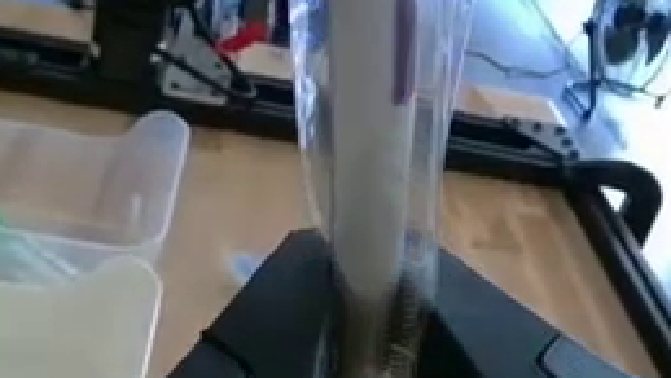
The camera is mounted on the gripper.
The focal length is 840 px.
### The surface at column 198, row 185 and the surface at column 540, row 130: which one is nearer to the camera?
the surface at column 198, row 185

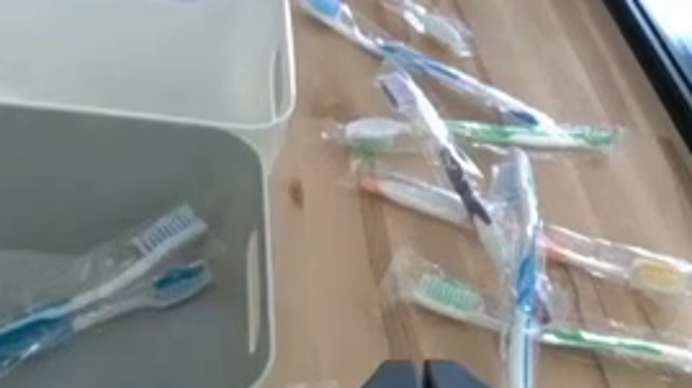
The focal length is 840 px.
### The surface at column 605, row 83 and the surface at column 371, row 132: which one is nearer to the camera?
the surface at column 371, row 132

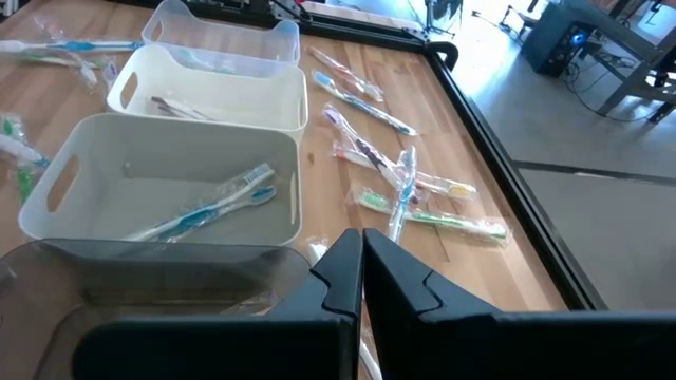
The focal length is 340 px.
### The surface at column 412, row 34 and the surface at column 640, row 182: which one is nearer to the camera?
the surface at column 412, row 34

